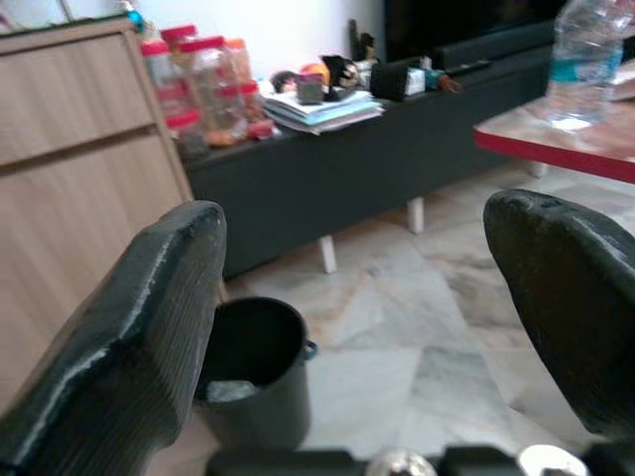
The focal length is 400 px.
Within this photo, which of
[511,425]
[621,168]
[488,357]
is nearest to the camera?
[621,168]

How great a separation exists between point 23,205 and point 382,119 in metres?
0.89

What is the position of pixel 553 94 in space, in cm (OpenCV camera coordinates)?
(24.1, -14.0, 40.1)

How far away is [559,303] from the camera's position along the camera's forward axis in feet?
0.24

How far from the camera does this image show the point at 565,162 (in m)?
0.37

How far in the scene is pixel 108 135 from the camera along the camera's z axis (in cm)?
72.4

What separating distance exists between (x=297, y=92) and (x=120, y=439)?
3.724 ft

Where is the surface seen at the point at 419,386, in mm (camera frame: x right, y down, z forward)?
(267, 391, 1020)

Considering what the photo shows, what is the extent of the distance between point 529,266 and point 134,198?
2.677ft

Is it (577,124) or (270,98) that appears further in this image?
(270,98)

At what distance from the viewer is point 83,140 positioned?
2.320ft

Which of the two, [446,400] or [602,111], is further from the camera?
[446,400]

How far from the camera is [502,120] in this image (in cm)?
43.3

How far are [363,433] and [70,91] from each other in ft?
3.01

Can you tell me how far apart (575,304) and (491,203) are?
0.04 metres

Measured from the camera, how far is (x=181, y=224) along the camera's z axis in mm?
75

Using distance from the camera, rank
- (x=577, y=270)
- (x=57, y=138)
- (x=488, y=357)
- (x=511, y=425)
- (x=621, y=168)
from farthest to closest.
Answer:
1. (x=488, y=357)
2. (x=511, y=425)
3. (x=57, y=138)
4. (x=621, y=168)
5. (x=577, y=270)

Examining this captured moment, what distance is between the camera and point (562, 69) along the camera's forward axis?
1.254ft

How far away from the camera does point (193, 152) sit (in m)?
1.01

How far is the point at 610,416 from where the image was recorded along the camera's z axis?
6.4cm

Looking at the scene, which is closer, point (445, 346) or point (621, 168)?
point (621, 168)

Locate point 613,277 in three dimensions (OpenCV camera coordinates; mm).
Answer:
(46, 7, 61)

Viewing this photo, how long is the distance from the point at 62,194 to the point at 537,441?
108.3cm
